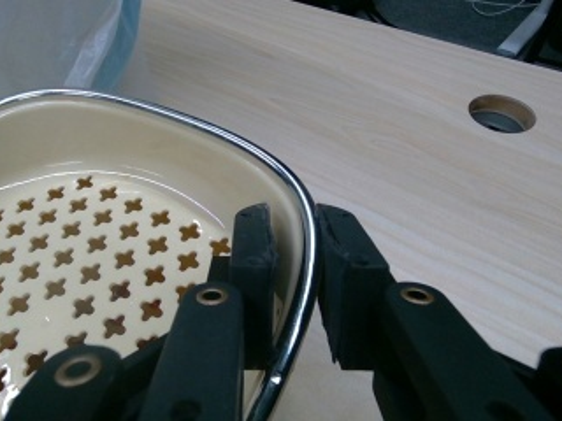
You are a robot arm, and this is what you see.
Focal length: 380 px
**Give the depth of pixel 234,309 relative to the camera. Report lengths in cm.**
6.5 centimetres

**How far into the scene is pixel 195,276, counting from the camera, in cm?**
10.0 centimetres

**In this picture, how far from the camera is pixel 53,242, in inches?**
4.3 inches

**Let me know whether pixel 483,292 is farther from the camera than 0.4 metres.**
No

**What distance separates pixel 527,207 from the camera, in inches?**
10.3 inches

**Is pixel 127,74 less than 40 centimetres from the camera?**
Yes

